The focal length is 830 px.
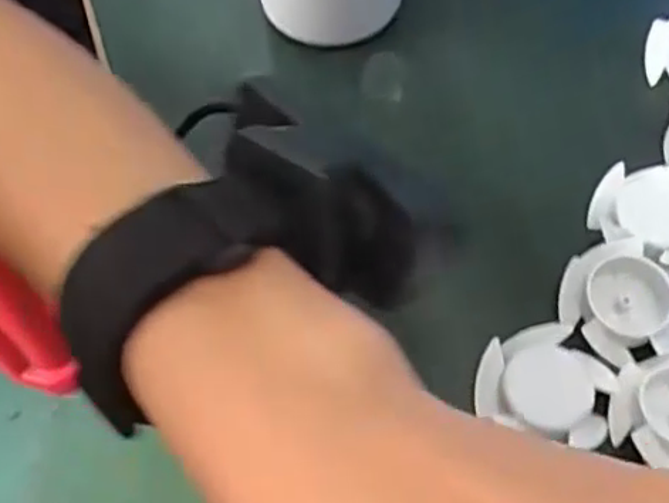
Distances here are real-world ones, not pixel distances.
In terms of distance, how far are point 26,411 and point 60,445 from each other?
0.06m

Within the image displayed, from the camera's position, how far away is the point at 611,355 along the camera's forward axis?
264 mm

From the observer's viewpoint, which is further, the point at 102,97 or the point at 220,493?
the point at 102,97

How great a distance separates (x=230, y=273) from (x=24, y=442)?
0.93m

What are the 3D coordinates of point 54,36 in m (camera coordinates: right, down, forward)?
(-0.081, -0.063, 0.242)

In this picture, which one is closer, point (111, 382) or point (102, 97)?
point (111, 382)

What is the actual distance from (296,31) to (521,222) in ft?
0.38

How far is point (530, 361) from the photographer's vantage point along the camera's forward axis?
0.26 meters

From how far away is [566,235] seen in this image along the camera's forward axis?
0.29 metres

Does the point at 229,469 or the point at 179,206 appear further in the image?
the point at 179,206

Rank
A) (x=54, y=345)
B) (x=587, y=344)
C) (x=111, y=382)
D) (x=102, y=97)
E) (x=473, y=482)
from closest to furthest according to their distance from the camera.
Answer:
(x=473, y=482)
(x=111, y=382)
(x=102, y=97)
(x=587, y=344)
(x=54, y=345)

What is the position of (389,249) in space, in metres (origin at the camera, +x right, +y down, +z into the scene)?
(0.013, -0.001, 0.199)

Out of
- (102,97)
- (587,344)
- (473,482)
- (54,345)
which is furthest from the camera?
(54,345)

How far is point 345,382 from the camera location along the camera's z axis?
16.6 cm

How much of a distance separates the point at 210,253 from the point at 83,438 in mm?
901

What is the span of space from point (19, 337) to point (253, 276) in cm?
82.7

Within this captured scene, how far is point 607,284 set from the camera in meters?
0.28

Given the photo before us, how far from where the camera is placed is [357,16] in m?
0.32

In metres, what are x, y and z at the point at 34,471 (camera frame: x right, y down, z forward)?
(-0.354, 0.259, 1.003)

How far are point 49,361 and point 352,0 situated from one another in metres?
0.79

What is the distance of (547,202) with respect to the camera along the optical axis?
0.29 meters

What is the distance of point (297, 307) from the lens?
178mm

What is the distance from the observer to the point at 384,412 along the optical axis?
16.5cm
